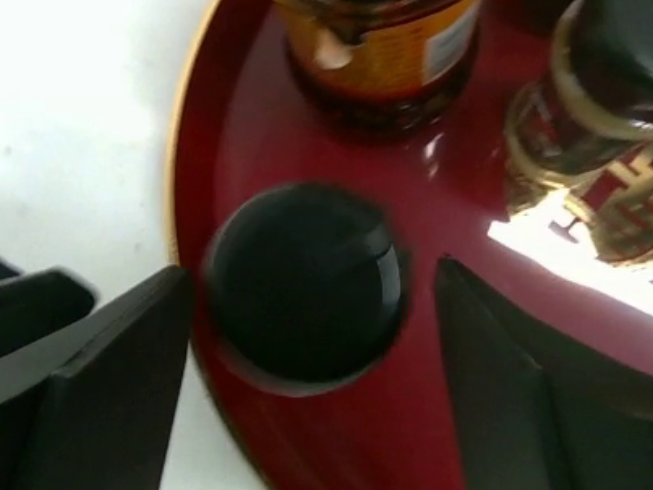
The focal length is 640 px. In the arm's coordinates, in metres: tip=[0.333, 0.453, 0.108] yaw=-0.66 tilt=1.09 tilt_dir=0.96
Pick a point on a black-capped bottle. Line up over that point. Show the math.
Black-capped bottle: at (302, 271)
Where the gripper would land: (312, 278)
Error right in the image ≈ 0.001 m
Error up in the image ≈ -0.002 m
Image right, in the arm's axes = (cos(yaw), sin(yaw)) = (cos(-0.66), sin(-0.66)) = (0.790, -0.613)
Image up, in the arm's axes = (-sin(yaw), cos(yaw)) = (0.613, 0.790)
Move = error right × image right + error up × image up = 0.001 × (0.790, -0.613) + (-0.002) × (0.613, 0.790) = (0.000, -0.002) m
Goal = tip + move = (0.333, 0.453) + (0.000, -0.002) = (0.333, 0.451) m
Length of the move = √(0.000² + (-0.002)²) = 0.002 m
Lined up already (within 0.02 m)? 0.002 < 0.02, so yes
